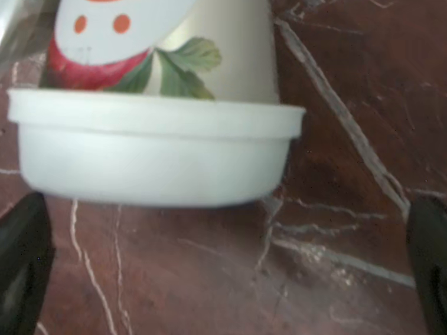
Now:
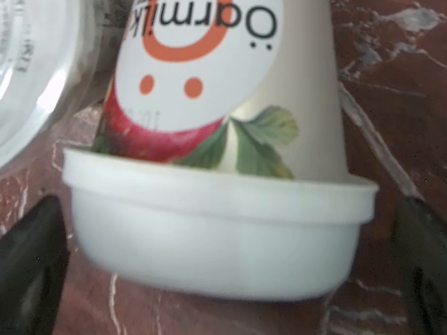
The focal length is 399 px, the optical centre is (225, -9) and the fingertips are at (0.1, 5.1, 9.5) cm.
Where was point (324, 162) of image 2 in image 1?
[249, 87]
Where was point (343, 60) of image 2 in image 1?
[289, 1]
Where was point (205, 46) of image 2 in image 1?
out of view
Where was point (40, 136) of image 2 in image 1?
out of view
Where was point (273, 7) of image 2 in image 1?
out of view
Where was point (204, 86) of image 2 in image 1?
[131, 22]
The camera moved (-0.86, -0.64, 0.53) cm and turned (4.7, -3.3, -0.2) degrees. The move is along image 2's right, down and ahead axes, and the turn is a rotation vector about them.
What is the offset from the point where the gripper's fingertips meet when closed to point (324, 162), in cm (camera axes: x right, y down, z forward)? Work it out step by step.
Match in image 1: (249, 87)
Lens distortion: small
With the camera's turn undone = (249, 87) rotated by (-4.7, 3.3, 0.2) degrees = (273, 123)
Disparity in x = 273 − 324 = -51 px
Pixels from centre = 273 − 225 = 48 px
Depth = (focal length × move right − pixels from centre × move ahead) ÷ disparity = (399 × (-0.86) − 48 × 0.53) ÷ (-51) = (-343.14 − 25.44) ÷ (-51) = -368.58 ÷ (-51) = 7.2 cm
Right of the camera ≈ 1.8 cm
Down from the camera ≈ 2.9 cm
Offset = (right, down, depth) − fingertips = (1.8, 2.9, 7.2) − (0.1, 5.1, 9.5) = (1.7, -2.2, -2.3) cm
Is that point where the fingertips would close? no
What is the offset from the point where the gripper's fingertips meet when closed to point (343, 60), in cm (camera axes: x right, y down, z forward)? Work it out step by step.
Match in image 1: (289, 1)
Lens distortion: small
With the camera's turn undone = (289, 1) rotated by (-4.7, 3.3, 0.2) degrees = (313, 34)
Disparity in x = 313 − 343 = -30 px
Pixels from centre = 313 − 225 = 88 px
Depth = (focal length × move right − pixels from centre × move ahead) ÷ disparity = (399 × (-0.86) − 88 × 0.53) ÷ (-30) = (-343.14 − 46.64) ÷ (-30) = -389.78 ÷ (-30) = 13.0 cm
Right of the camera ≈ 3.8 cm
Down from the camera ≈ 2.1 cm
Offset = (right, down, depth) − fingertips = (3.8, 2.1, 13.0) − (0.1, 5.1, 9.5) = (3.7, -3.0, 3.5) cm
Is that point where the fingertips would close? no
